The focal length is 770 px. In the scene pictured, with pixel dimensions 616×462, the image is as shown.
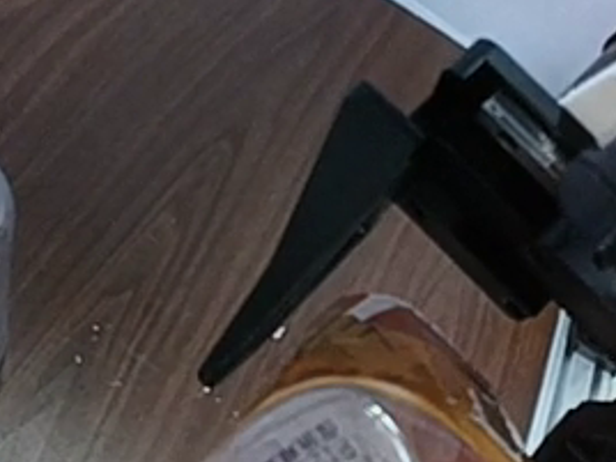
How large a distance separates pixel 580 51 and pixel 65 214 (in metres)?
0.515

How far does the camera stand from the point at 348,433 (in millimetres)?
105

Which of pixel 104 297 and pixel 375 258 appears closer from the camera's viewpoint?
pixel 104 297

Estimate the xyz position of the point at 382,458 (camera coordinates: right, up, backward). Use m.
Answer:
(0.010, -0.031, -0.101)

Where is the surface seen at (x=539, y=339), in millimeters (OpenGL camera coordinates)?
(170, -80, -550)

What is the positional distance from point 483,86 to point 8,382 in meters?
0.324

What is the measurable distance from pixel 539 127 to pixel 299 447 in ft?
0.317

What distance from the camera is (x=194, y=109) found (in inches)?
21.26

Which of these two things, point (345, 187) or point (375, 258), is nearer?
point (345, 187)

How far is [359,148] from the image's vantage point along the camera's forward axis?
167mm

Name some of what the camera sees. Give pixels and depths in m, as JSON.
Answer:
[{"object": "amber-liquid plastic bottle", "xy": [368, 428], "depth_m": 0.106}]

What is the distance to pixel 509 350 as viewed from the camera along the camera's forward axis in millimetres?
534

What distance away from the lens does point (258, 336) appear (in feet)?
0.580

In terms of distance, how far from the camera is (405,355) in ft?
0.424

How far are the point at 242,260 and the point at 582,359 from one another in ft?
0.885

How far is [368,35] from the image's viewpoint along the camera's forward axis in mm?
658

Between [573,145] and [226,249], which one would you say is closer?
[573,145]

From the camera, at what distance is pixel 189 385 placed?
435 millimetres
